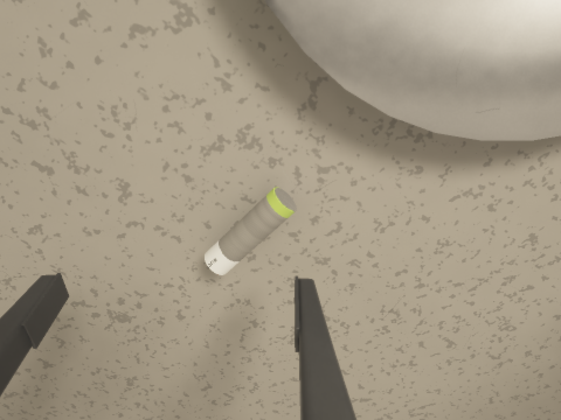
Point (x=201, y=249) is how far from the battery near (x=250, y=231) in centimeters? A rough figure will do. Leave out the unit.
4
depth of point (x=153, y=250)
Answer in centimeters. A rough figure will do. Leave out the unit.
21
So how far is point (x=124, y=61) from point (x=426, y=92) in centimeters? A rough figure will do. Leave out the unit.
11
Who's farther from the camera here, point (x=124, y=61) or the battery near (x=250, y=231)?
battery near (x=250, y=231)
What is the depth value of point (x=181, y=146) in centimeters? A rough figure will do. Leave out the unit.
18
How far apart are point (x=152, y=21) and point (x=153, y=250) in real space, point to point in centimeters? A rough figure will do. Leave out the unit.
11
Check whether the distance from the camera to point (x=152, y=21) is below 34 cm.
yes
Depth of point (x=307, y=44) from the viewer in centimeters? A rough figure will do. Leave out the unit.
14
